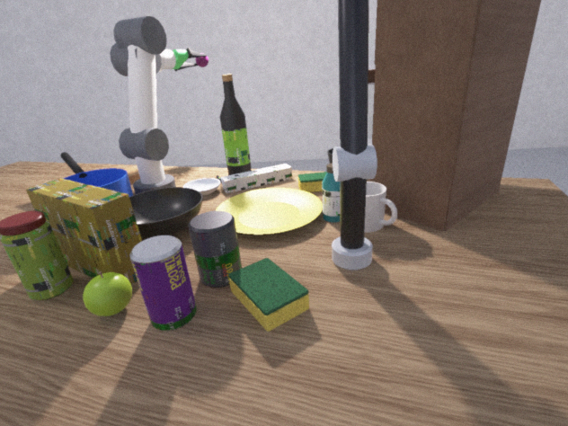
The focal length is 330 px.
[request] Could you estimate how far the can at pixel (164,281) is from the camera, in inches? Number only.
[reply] 17.0
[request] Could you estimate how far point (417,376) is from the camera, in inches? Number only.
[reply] 14.8
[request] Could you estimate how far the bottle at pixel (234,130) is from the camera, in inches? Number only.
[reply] 38.6
